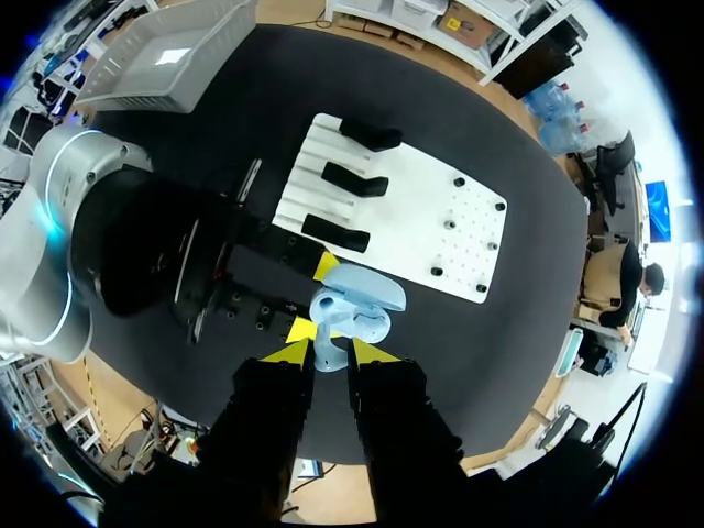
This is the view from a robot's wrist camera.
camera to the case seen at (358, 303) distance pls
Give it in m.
The camera is 0.130 m from the case seen at (358, 303).

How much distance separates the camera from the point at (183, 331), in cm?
Approximately 24.3 cm.

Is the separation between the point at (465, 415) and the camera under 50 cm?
Yes.

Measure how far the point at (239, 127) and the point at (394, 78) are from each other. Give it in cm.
Around 22.8 cm.

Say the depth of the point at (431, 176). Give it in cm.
That's 26.2 cm.

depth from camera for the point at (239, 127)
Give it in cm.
Roughly 24.2 cm from the viewpoint.

